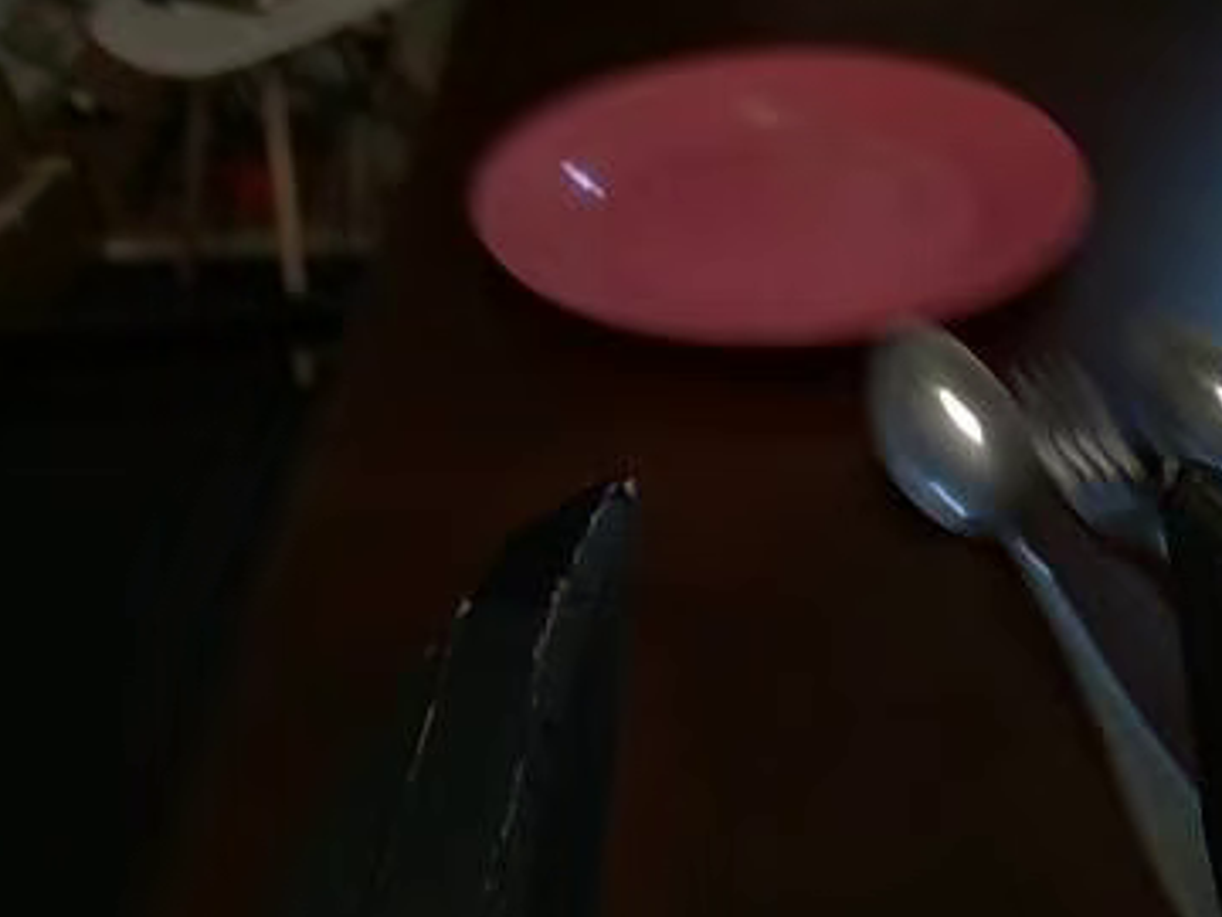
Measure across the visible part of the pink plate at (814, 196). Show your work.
Physical size ≈ 20.7 cm
Opposite edges: (470, 196), (1087, 196)
Apparent size = 1087 - 470 = 617 px
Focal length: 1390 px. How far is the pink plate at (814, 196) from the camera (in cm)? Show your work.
Depth = focal length × physical size / apparent size = 1390 × 20.7 / 617 = 46.6 cm
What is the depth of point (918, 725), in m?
0.28
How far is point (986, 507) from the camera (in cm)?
32.9
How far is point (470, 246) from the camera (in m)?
0.47
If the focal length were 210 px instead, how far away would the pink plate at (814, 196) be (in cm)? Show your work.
Depth = focal length × physical size / apparent size = 210 × 20.7 / 617 = 7.0 cm
